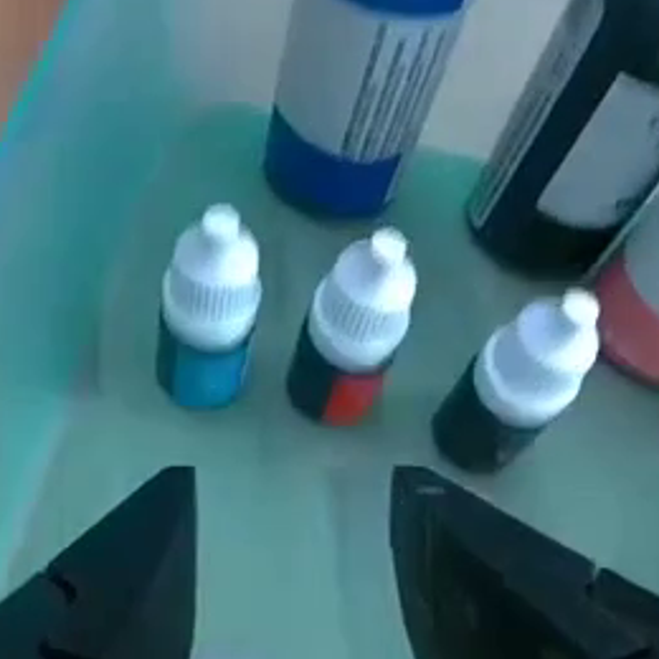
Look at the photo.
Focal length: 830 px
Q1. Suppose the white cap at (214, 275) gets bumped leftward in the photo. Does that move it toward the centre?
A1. no

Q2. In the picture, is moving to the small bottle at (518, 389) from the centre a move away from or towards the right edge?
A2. towards

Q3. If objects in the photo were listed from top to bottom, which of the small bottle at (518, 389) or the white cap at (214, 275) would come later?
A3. the small bottle

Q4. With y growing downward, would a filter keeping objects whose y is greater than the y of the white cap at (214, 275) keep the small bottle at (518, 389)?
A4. yes

